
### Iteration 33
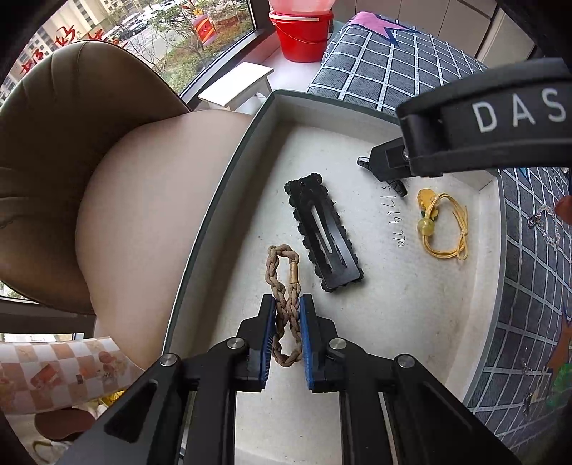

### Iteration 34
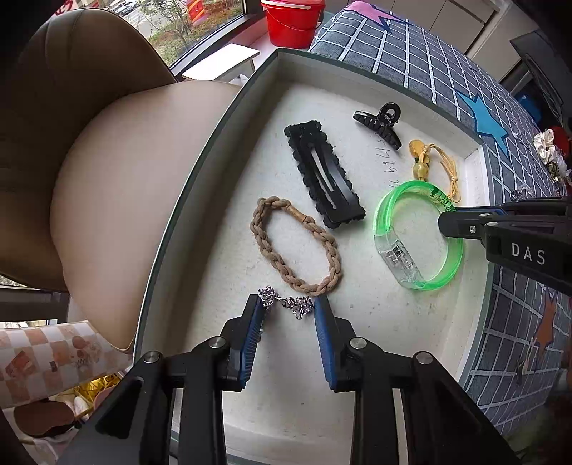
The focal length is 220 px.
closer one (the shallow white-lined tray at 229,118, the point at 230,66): the shallow white-lined tray at 229,118
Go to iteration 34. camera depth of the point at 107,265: 25 centimetres
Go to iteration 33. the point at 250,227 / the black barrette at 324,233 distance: 5 centimetres
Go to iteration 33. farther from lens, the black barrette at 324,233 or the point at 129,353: the point at 129,353
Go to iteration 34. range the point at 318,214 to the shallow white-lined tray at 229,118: 8 centimetres
